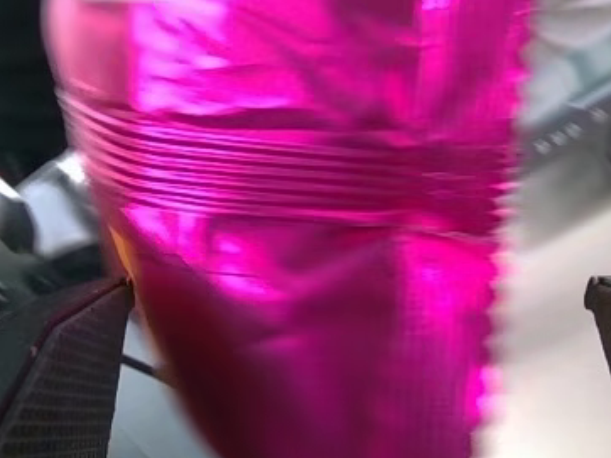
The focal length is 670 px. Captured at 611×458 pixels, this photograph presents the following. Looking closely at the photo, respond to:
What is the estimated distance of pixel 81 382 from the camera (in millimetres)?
80

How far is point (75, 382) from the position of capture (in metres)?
0.08

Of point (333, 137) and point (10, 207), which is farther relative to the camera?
point (10, 207)

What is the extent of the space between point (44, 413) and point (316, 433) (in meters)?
0.04

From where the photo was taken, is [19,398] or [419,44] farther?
[419,44]

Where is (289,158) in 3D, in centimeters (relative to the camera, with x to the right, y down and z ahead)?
(-0.2, -1.0, 9.4)

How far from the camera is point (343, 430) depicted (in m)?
0.10

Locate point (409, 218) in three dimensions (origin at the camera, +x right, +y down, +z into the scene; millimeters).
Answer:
(15, -1, 95)

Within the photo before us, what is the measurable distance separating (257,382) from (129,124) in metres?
0.04

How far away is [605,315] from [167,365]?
0.222 feet

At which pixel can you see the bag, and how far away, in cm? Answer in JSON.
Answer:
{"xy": [316, 269], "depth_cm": 9.6}

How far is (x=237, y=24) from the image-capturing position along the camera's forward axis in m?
0.09

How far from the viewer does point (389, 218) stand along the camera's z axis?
95 millimetres

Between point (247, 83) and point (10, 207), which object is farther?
point (10, 207)

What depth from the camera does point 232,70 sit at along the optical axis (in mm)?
95

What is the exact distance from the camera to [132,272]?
106 millimetres

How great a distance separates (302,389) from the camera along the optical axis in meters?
0.10

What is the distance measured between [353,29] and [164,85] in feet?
0.09
